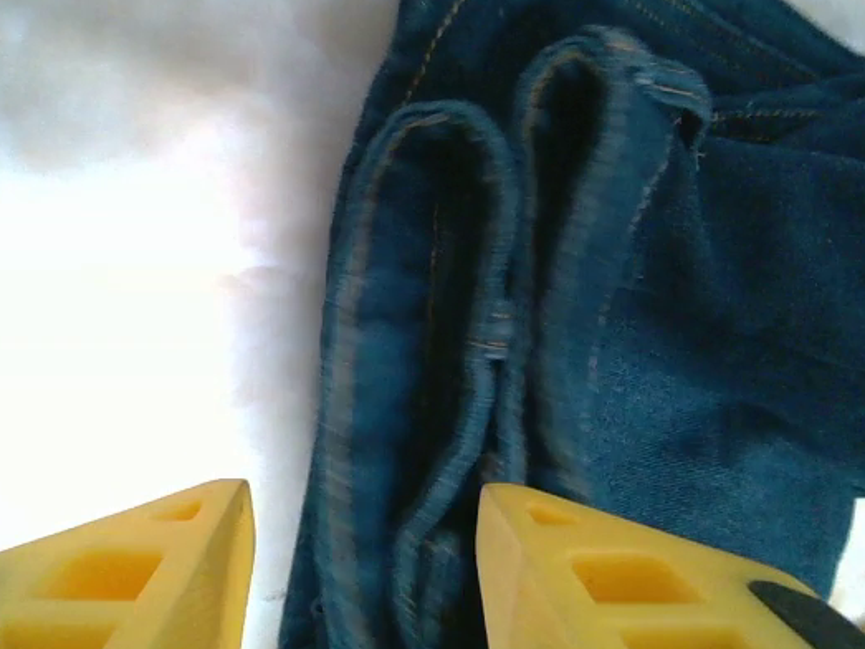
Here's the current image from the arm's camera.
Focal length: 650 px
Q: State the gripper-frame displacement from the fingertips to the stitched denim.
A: 4.5cm to the right / 0.1cm up / 5.1cm forward
